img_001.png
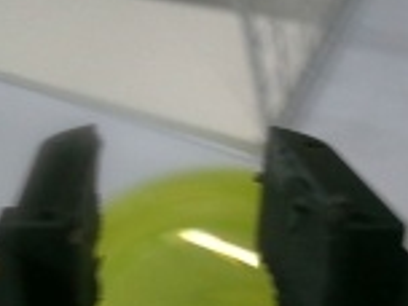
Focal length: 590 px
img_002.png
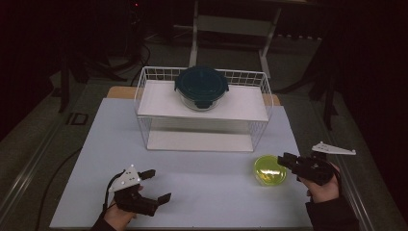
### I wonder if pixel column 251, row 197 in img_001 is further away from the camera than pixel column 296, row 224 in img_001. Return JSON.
{"answer": true}

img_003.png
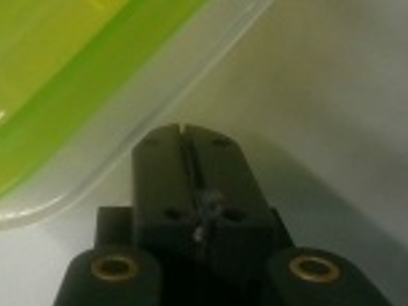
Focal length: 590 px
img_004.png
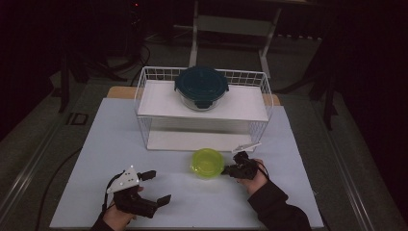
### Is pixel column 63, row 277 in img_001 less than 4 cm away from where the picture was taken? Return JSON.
{"answer": false}

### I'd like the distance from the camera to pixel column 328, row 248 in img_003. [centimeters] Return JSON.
{"answer_cm": 11.7}

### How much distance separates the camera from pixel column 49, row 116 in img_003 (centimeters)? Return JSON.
{"answer_cm": 11.8}

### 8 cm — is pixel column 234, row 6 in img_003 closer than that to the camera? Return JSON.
{"answer": false}

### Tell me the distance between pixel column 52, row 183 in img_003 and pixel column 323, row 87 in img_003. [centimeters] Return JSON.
{"answer_cm": 6.1}

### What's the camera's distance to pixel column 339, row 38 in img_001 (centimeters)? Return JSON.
{"answer_cm": 30.5}

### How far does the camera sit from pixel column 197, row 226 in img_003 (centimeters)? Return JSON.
{"answer_cm": 7.9}

